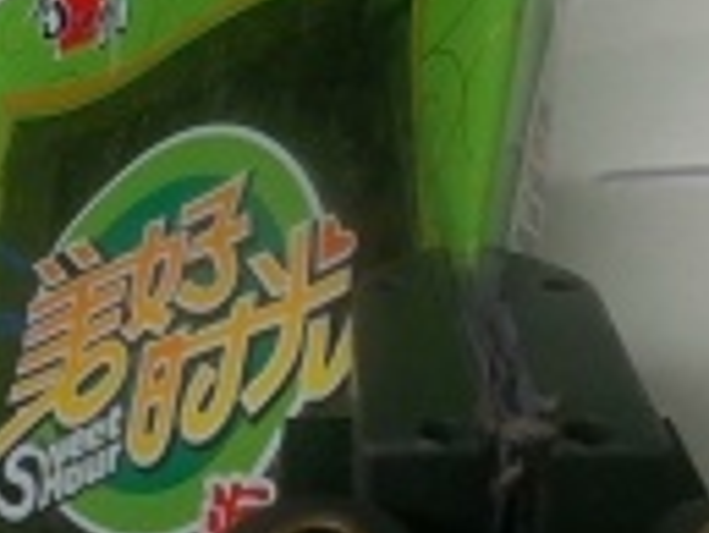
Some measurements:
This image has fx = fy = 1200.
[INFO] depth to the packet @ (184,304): 128 mm
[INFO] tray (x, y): not in view
